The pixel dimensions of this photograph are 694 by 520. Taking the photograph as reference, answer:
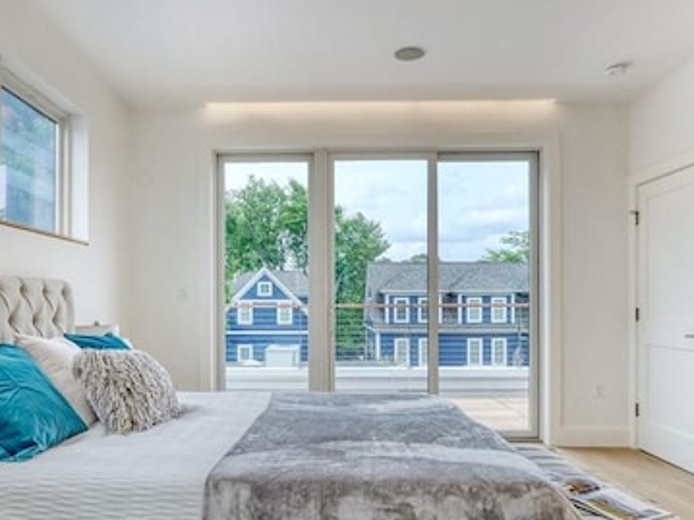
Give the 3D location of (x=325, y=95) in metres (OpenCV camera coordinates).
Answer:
(-0.17, -1.17, 3.90)

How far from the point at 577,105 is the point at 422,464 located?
369 cm

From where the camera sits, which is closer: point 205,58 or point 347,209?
point 205,58

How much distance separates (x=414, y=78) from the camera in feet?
12.1

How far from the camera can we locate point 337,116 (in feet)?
13.5

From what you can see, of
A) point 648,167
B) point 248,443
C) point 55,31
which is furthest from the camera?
point 648,167

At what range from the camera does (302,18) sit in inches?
115

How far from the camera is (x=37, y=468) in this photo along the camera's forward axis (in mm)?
1306

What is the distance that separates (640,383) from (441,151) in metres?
2.31

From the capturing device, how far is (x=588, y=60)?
11.6 ft

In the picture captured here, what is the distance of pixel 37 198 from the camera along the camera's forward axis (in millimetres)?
2906

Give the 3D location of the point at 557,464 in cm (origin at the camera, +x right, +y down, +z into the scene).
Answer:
(75, 75, 187)

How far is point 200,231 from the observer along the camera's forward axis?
400 centimetres

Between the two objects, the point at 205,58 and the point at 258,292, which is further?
the point at 258,292

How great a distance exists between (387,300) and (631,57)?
7.36ft

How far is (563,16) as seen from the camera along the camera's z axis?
3.01 metres

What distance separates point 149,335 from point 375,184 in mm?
2144

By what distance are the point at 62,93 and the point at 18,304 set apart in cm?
137

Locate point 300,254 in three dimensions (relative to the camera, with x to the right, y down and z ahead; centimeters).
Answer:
(-39, -3, 417)

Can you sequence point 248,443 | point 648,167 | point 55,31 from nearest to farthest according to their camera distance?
1. point 248,443
2. point 55,31
3. point 648,167

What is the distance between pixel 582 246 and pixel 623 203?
0.44 m

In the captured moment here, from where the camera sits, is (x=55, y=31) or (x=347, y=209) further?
(x=347, y=209)

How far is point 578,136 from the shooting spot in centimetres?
424
